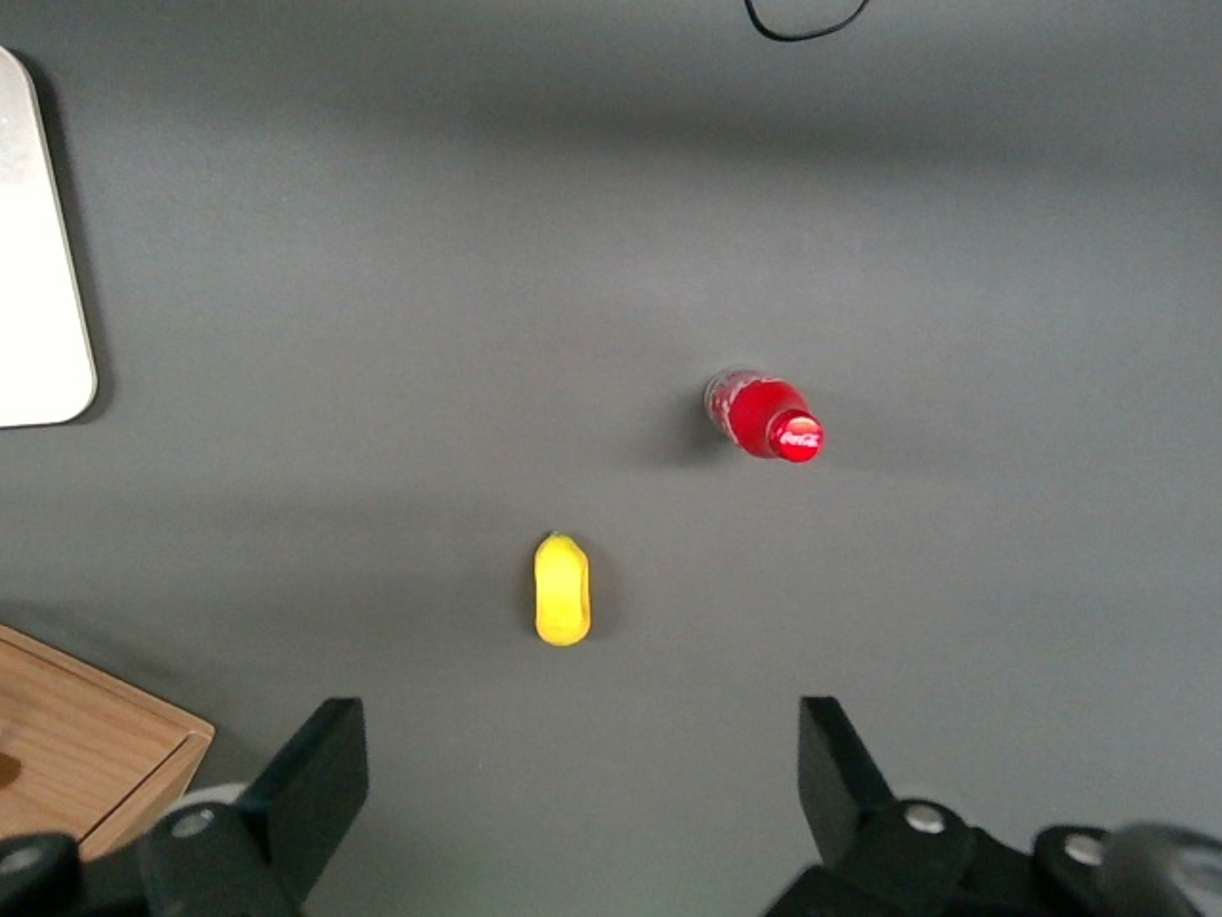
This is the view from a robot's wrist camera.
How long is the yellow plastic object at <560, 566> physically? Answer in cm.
about 8.6 cm

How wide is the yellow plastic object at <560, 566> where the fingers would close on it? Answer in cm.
about 3.8 cm

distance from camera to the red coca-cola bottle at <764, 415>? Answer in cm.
about 47.0 cm

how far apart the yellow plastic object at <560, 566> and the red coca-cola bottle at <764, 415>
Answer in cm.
about 20.8 cm

